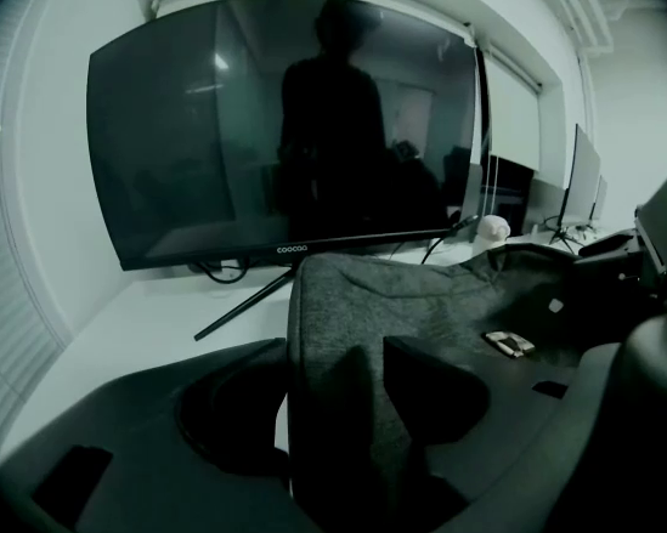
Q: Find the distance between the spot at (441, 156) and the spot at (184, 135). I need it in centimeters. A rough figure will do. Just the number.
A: 36
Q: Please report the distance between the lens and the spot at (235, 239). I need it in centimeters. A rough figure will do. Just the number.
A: 23
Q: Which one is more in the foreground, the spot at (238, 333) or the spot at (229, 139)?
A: spot at (229, 139)
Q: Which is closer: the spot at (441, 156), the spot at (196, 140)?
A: spot at (196, 140)
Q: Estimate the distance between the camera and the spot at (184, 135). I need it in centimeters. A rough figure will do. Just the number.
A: 15
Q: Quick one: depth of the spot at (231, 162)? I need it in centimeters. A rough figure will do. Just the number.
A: 18
